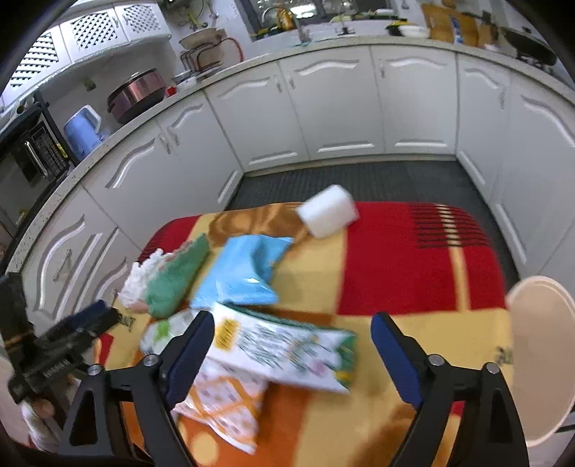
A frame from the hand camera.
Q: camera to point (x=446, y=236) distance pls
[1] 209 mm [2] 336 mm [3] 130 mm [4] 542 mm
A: [1]
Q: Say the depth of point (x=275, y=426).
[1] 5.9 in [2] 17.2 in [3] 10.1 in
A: [1]
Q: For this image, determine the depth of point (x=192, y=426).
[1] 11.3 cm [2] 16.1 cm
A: [2]
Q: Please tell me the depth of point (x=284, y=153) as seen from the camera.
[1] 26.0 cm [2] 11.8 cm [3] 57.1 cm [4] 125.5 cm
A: [4]
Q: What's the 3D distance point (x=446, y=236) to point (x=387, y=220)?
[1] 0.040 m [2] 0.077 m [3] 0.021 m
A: [2]
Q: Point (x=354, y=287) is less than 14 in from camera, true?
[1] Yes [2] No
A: [1]
